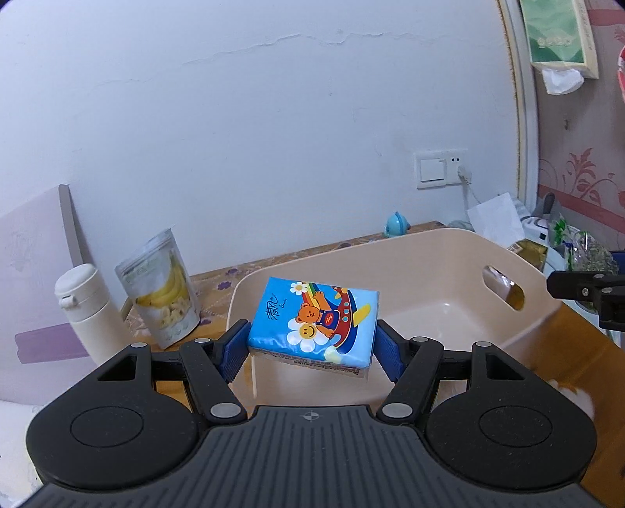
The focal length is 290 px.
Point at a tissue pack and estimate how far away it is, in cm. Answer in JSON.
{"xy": [313, 325], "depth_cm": 13.2}
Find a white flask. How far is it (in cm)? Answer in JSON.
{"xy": [81, 292], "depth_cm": 23.6}
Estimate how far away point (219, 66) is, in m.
0.45
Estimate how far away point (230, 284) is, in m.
0.55
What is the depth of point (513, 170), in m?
0.69
